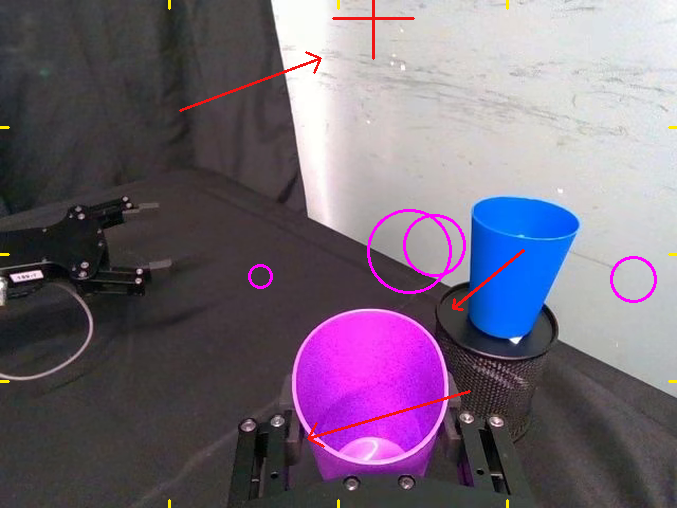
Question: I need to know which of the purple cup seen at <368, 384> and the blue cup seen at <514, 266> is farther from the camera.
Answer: The blue cup

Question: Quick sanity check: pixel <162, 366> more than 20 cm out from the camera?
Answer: Yes

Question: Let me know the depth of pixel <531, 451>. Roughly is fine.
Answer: 31 cm

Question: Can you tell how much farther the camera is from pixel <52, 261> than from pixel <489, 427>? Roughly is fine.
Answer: 21 cm

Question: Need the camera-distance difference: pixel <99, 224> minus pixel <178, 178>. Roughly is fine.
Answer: -42 cm

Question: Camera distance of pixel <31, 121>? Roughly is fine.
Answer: 68 cm

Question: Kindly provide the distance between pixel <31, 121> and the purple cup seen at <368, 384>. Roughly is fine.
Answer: 78 cm

